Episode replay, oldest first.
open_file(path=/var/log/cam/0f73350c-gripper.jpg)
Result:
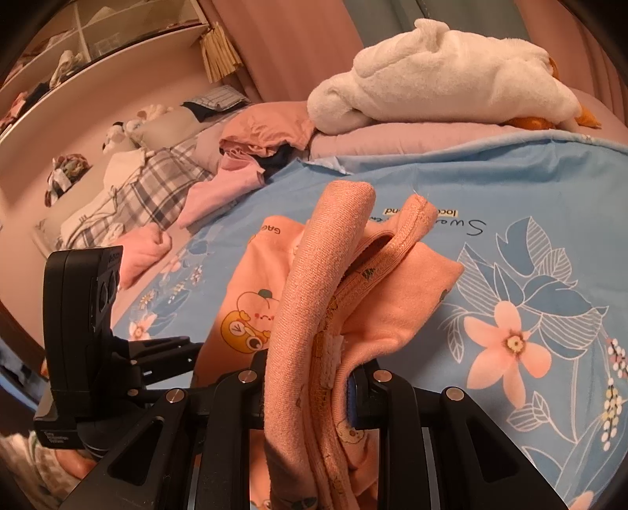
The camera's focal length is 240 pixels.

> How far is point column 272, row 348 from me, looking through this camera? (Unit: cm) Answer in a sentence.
Relative to the camera, point column 272, row 348 sits at a depth of 7.0 cm.
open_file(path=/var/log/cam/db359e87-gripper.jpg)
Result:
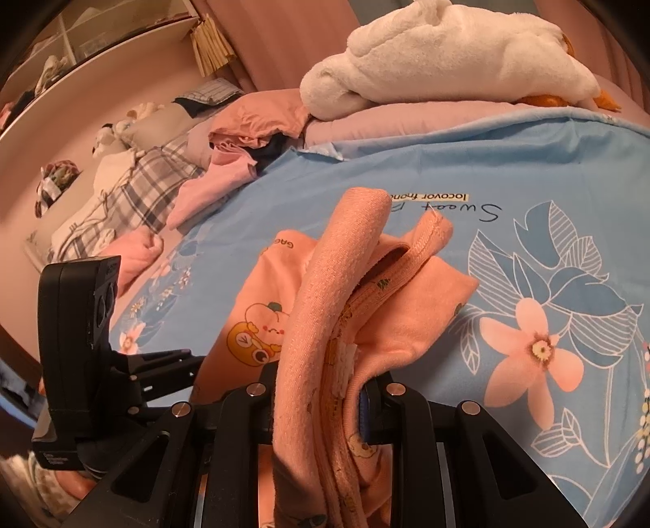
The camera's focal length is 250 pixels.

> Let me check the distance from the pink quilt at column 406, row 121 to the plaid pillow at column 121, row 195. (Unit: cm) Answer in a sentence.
The straight-line distance between the pink quilt at column 406, row 121 and the plaid pillow at column 121, row 195 is 93.7 cm.
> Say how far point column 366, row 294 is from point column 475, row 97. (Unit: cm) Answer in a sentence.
From point column 366, row 294 to point column 475, row 97 it is 40.5 cm.
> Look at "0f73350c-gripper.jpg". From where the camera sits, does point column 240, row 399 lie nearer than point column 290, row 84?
Yes
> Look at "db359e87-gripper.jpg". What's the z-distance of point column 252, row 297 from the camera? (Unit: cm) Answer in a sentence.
The distance between the lens and point column 252, row 297 is 17.9 cm.
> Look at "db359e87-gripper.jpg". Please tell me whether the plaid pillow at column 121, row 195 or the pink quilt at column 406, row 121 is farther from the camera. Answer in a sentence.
Measured from the camera, the farther of the plaid pillow at column 121, row 195 and the pink quilt at column 406, row 121 is the plaid pillow.
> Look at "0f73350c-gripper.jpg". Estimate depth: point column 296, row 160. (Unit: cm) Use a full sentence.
The distance from the camera to point column 296, row 160 comes out to 55.4 cm.
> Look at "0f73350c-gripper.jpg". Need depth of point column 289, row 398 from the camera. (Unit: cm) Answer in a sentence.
The camera sees point column 289, row 398 at a depth of 6.6 cm.
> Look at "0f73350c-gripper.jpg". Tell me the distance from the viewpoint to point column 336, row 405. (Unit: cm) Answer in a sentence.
Point column 336, row 405 lies at roughly 8.0 cm from the camera.
